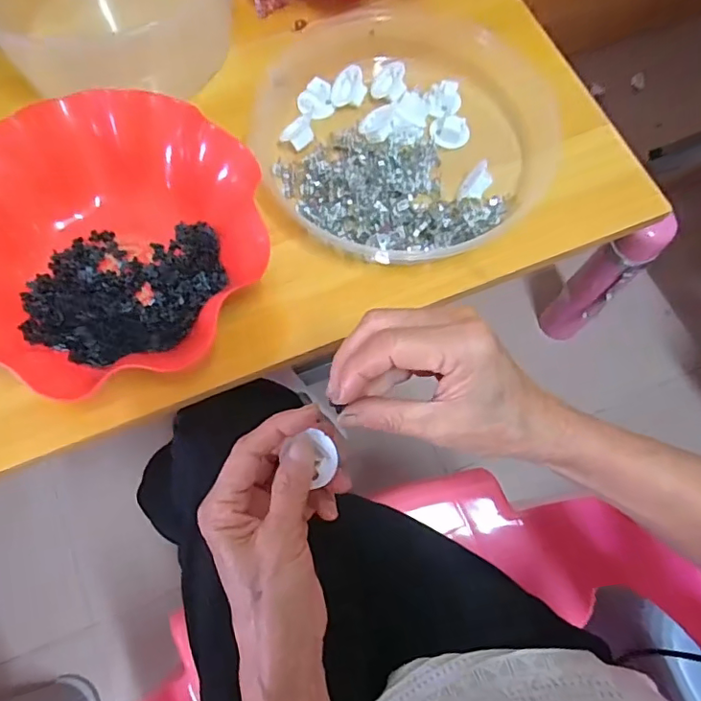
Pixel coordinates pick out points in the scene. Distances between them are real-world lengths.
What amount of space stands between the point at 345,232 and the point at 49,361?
0.236m

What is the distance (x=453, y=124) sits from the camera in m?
0.475

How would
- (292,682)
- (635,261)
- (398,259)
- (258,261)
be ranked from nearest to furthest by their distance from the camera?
(292,682) < (258,261) < (398,259) < (635,261)

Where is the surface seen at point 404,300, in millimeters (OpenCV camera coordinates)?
(41, -37, 435)

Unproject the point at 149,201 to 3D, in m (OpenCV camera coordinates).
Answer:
(-0.160, -0.115, 0.426)

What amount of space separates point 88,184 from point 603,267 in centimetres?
68.5

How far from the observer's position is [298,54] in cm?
51.7

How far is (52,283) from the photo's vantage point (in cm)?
39.7

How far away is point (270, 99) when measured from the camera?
49.8cm

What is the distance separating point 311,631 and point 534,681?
181 millimetres

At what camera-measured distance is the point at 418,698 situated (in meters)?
0.353

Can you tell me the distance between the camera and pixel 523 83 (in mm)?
471

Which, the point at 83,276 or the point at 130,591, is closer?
the point at 83,276

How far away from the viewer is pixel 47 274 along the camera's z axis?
0.403m

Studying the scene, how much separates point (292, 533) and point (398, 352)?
103 mm

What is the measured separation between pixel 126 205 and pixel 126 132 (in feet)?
0.169

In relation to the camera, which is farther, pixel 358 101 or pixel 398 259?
pixel 358 101

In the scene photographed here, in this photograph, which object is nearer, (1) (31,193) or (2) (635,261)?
(1) (31,193)

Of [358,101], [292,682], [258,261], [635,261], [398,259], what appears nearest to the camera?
[292,682]

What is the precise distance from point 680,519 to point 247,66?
1.628ft

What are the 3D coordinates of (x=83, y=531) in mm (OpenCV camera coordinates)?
(-421, 285, 787)

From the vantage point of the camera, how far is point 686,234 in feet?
3.501

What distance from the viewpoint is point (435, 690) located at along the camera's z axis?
35.6 centimetres
